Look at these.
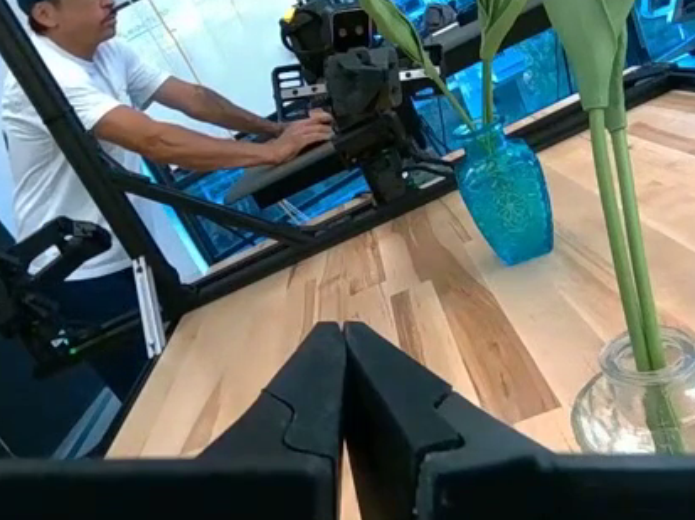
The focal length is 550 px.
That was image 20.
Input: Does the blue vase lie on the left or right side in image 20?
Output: right
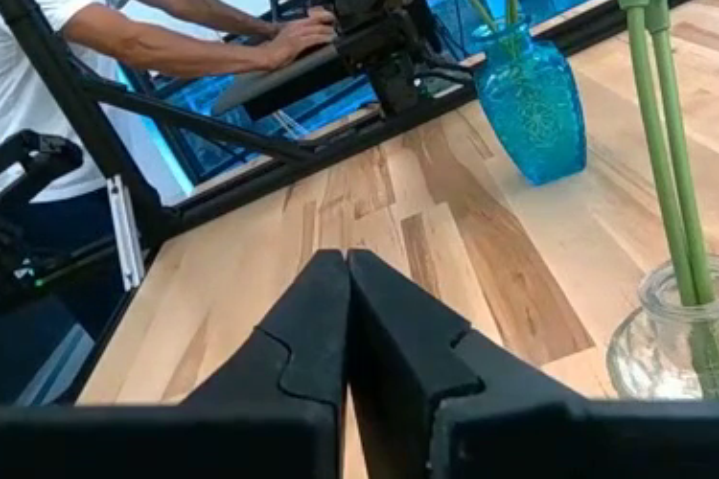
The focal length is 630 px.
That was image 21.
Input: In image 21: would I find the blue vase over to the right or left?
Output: right
